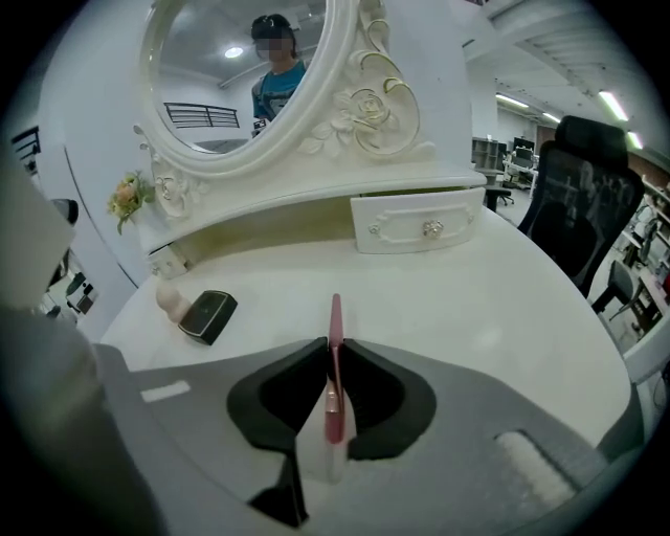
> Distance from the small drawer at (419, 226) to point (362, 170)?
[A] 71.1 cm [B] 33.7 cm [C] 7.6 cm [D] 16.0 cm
[D]
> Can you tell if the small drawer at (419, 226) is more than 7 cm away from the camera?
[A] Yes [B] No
[A]
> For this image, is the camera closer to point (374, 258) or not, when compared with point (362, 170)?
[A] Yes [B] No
[A]
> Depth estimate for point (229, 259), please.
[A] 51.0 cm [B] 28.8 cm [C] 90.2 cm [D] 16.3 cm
[B]
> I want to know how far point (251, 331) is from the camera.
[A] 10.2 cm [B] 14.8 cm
[B]
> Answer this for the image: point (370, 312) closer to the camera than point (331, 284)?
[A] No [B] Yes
[B]
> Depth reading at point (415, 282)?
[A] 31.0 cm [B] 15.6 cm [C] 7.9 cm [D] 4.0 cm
[B]
